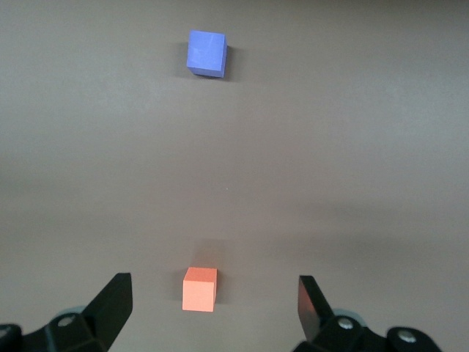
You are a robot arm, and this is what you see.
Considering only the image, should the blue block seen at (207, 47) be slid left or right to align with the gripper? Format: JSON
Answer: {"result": "right"}
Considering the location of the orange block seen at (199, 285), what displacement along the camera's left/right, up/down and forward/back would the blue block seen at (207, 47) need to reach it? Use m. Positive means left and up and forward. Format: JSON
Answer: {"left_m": 0.023, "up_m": -0.429, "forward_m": 0.073}
